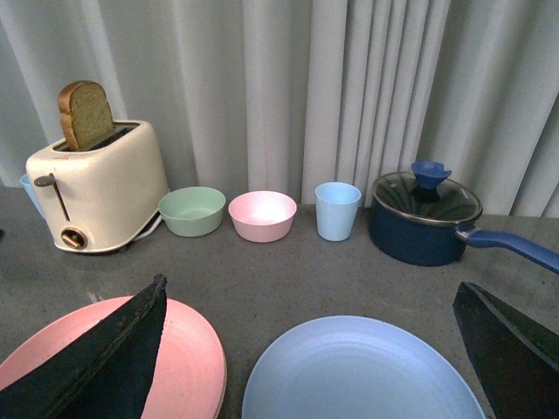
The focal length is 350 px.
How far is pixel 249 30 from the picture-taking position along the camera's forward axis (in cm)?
54.6

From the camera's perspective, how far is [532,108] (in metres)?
0.558

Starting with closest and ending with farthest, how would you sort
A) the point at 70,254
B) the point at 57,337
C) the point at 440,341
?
the point at 57,337 < the point at 440,341 < the point at 70,254

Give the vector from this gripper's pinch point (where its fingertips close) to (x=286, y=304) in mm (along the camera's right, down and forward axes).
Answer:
(1, 101, 374)

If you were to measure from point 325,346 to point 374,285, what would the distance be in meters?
0.145

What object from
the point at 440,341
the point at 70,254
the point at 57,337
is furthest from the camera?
the point at 70,254

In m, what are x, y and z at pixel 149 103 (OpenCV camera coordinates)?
(-0.249, -0.212, 0.663)

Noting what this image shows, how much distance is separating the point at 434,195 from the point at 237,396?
16.54 inches

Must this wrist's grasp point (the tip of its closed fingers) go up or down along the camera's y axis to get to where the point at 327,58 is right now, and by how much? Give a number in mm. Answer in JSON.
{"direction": "up", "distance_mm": 268}

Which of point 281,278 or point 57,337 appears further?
point 281,278

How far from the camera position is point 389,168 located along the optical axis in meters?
0.652

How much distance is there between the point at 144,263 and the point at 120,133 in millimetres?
236

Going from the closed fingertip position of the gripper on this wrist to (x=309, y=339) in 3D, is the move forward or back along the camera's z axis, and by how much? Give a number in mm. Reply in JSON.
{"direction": "forward", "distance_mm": 300}

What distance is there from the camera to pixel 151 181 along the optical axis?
63.2cm

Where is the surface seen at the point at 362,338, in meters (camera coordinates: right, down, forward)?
(0.097, 0.147, 0.409)

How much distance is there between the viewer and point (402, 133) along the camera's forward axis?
0.607 m

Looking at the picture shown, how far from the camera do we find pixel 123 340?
0.076m

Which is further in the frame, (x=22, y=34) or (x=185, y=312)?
(x=22, y=34)

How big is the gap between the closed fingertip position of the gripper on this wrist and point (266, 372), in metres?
0.295

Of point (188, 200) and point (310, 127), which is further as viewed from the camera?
point (188, 200)

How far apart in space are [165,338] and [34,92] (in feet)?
1.760

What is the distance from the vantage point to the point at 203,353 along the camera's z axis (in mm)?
383

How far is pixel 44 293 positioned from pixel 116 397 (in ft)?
1.680

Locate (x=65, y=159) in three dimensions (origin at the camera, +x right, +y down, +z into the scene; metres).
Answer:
(-0.301, -0.077, 0.486)

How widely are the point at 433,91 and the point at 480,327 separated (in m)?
0.589

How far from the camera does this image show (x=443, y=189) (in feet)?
1.897

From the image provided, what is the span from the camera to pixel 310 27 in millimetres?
564
